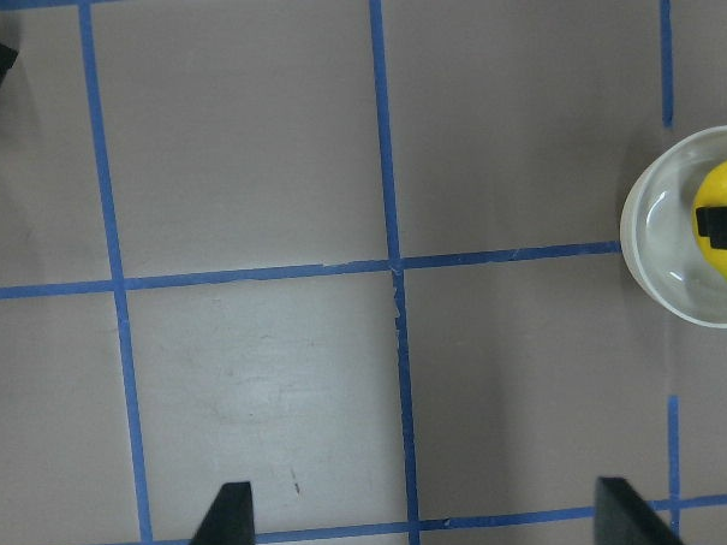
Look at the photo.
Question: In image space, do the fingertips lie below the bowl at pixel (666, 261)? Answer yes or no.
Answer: yes

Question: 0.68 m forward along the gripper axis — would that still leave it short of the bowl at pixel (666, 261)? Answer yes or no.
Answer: no

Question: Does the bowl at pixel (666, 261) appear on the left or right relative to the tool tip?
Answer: right

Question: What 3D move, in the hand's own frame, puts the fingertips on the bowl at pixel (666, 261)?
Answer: right: 0.238 m, up: 0.046 m and forward: 0.336 m

